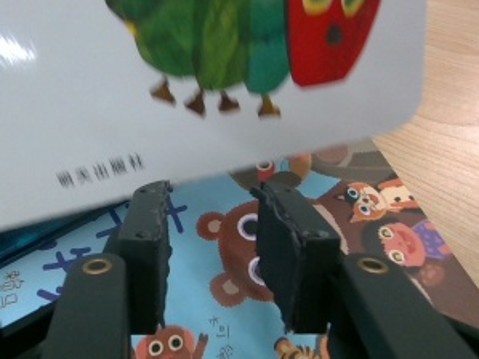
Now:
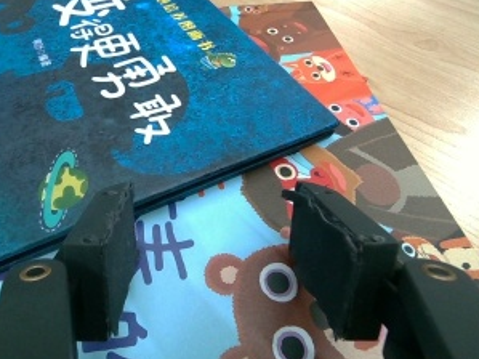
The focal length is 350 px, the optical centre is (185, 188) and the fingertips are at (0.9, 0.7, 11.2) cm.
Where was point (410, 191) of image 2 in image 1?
[356, 149]
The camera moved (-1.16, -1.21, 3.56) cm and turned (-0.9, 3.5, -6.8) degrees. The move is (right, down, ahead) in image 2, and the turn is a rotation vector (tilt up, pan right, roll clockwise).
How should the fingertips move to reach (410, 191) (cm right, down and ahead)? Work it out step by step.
Same point in image 1: (356, 149)
Lens distortion: small
Corrected for the turn = (356, 149) rotated by (0.9, -3.5, 6.8) degrees = (334, 163)
Disparity in x = 334 - 410 = -76 px
Pixels from centre = 334 - 185 = 149 px
Depth = (focal length * move right - pixels from centre * move ahead) / disparity = (350 * (-1.16) - 149 * 3.56) / (-76) = (-406 - 530.44) / (-76) = -936.44 / (-76) = 12.3 cm
Right of the camera = (x - centre x) * depth / focal length = (410 - 185) * 12.3 / 350 = 7.9 cm
Down from the camera = (y - centre y) * depth / focal length = (191 - 188) * 12.3 / 350 = 0.1 cm
Offset = (right, down, depth) - fingertips = (7.9, 0.1, 12.3) - (0.9, 0.7, 11.2) = (7.0, -0.6, 1.1) cm
Between the fingers? no
